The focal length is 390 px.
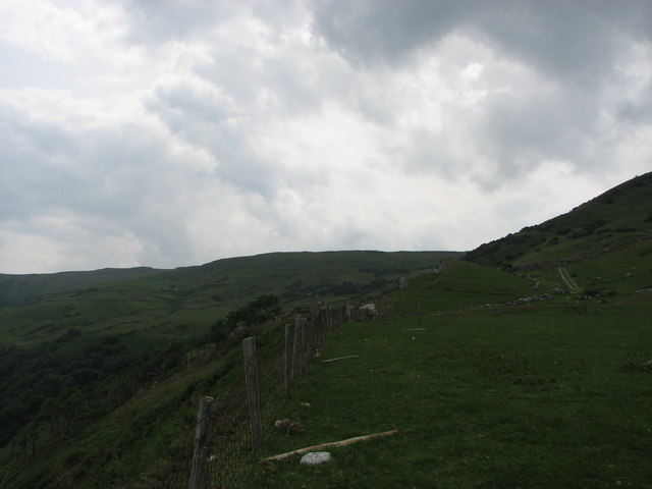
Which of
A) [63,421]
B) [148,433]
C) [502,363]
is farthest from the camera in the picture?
[63,421]

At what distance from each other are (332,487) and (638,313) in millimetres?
36763

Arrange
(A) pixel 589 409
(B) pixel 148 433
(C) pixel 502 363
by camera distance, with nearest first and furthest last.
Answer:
(A) pixel 589 409 → (C) pixel 502 363 → (B) pixel 148 433

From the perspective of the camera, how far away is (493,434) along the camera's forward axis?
34.2ft

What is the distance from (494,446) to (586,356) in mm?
12736

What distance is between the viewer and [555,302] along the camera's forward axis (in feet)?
161

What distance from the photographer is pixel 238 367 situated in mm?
32500

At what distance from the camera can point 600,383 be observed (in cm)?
1430

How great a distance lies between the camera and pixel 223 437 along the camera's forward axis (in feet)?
41.5

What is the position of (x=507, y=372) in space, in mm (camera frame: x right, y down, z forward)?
(7904, 5557, 16953)

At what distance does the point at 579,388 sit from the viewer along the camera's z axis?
13.8 meters

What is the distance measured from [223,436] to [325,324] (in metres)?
20.8

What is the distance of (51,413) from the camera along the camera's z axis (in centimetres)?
7706

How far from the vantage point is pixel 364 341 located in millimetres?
28672

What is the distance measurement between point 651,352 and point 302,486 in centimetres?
1899

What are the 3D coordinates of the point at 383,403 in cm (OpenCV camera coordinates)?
(203, 561, 1373)

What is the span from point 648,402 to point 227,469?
12.5 meters

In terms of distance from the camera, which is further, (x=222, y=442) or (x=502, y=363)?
(x=502, y=363)

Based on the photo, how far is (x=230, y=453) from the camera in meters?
10.9

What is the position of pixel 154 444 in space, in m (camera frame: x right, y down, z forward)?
(-10.97, 12.79, 24.92)

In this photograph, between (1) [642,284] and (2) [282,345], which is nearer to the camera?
(2) [282,345]

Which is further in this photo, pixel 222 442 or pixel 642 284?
pixel 642 284

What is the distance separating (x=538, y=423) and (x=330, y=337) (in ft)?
73.3
